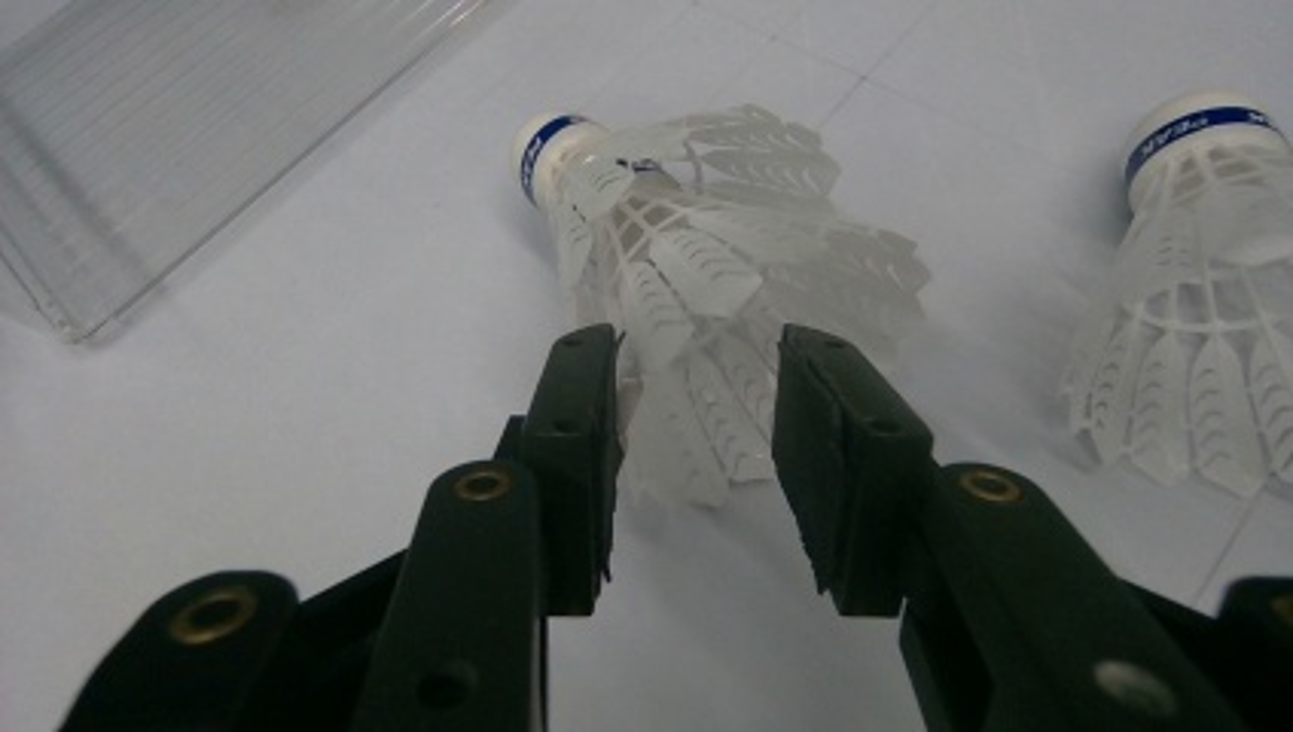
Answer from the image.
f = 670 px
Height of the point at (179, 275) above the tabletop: 0.0 centimeters
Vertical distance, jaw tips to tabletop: 3.6 centimeters
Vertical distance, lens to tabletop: 14.2 centimeters
